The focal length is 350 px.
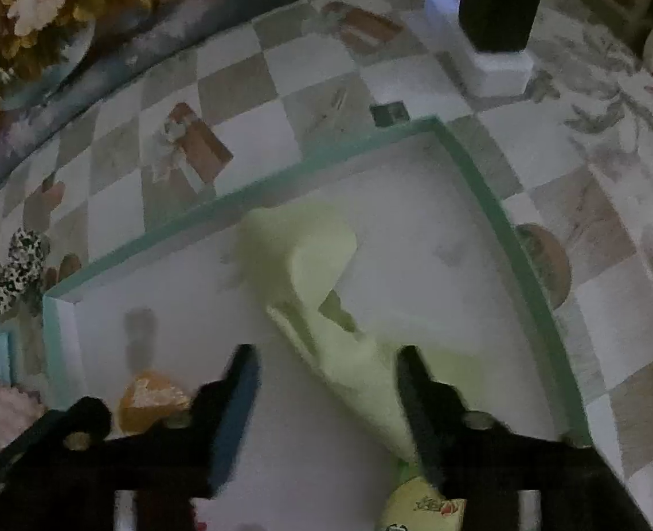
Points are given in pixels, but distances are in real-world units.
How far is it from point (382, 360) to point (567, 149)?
7.55 inches

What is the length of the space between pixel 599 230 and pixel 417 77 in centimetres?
16.8

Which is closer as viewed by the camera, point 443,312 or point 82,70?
point 443,312

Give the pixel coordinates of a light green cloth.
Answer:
[317, 270]

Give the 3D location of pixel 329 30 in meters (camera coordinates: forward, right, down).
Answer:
(0.260, 0.003, -0.206)

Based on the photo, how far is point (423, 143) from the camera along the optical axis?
0.644 ft

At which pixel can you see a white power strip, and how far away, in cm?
(499, 74), 19.8 cm

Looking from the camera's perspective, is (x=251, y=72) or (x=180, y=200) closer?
(x=180, y=200)

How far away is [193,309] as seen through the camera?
20.7 cm

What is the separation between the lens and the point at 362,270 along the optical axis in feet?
0.636

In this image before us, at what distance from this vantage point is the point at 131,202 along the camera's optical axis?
245 millimetres

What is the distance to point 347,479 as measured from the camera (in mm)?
164

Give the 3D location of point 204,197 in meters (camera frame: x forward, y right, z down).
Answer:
(0.231, -0.085, -0.047)

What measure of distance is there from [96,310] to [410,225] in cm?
22.8

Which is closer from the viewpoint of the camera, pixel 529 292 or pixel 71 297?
pixel 529 292

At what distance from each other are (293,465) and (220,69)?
0.310 m

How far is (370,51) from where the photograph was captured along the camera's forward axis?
0.243 m

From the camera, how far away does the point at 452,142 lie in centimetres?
17.9

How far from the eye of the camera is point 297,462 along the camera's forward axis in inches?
6.76
